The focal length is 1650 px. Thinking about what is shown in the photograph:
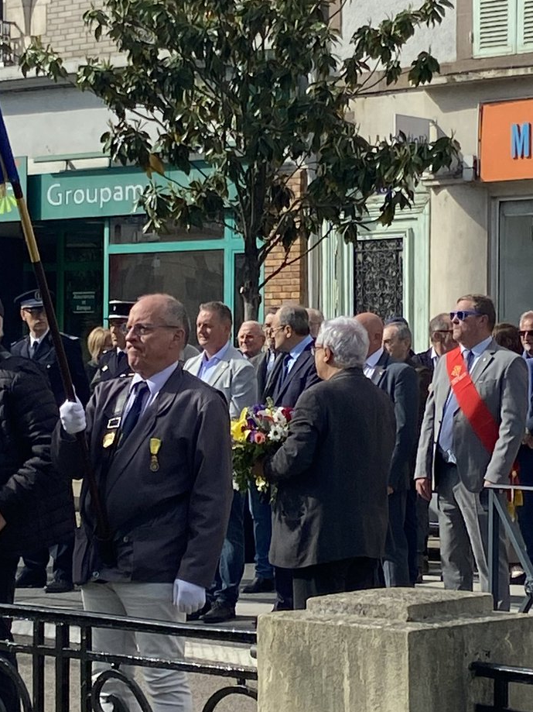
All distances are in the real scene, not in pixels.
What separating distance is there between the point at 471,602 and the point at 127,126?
11605 mm

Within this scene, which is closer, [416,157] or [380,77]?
[416,157]

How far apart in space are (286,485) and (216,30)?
7937mm

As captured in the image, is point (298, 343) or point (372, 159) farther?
point (372, 159)

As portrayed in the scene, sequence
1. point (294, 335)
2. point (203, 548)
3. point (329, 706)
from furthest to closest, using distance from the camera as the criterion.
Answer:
1. point (294, 335)
2. point (203, 548)
3. point (329, 706)

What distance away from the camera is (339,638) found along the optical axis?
13.3ft

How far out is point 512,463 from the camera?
31.5ft

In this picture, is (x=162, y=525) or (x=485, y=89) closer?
(x=162, y=525)

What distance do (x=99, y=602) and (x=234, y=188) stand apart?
11.1m

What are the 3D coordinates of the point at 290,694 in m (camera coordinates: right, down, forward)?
(0.06, 0.85, 4.15)

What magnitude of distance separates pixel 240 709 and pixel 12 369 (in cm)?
213

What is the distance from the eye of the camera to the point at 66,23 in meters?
21.3

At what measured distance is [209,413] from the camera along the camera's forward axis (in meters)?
6.08

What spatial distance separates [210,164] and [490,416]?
7.07 meters

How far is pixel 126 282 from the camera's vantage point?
21060mm

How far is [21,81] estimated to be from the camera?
69.9 ft

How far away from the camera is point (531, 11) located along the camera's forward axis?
18.1m

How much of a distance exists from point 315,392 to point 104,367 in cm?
556

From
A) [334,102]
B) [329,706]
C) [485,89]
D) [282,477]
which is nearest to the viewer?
[329,706]

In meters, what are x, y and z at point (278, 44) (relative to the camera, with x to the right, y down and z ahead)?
(0.10, -2.76, 14.68)

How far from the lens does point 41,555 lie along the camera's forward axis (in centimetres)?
1191

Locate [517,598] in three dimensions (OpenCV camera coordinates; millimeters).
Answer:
(1648, 1592, 10859)

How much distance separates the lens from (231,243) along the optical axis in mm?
19848
